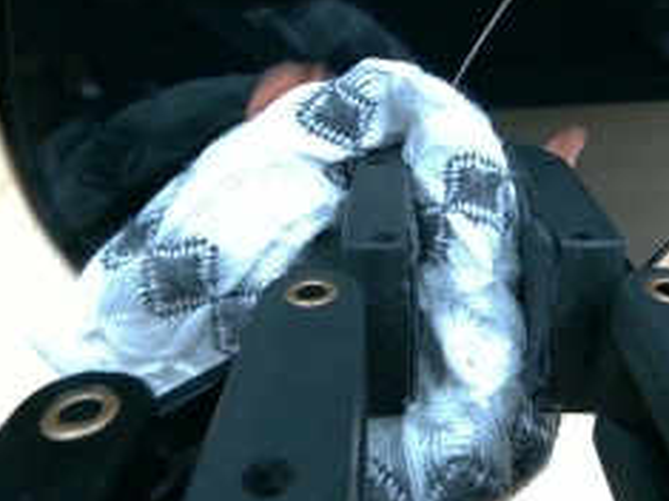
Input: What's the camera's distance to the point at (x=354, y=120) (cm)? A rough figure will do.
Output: 10 centimetres
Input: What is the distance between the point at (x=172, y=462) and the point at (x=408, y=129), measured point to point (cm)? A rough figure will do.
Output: 6 centimetres
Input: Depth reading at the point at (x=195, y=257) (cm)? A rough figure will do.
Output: 9 centimetres
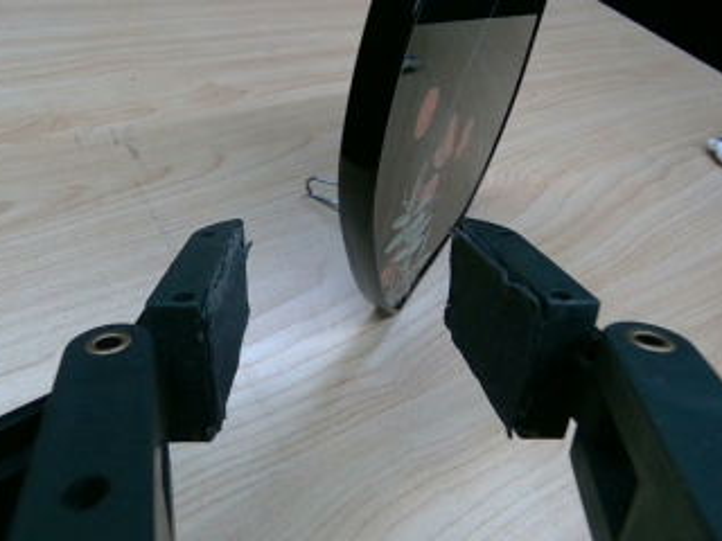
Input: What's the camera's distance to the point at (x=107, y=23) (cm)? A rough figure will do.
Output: 36 centimetres
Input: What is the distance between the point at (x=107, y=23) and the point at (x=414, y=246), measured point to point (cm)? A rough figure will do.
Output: 31 centimetres
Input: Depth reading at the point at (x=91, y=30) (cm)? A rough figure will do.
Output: 34 centimetres
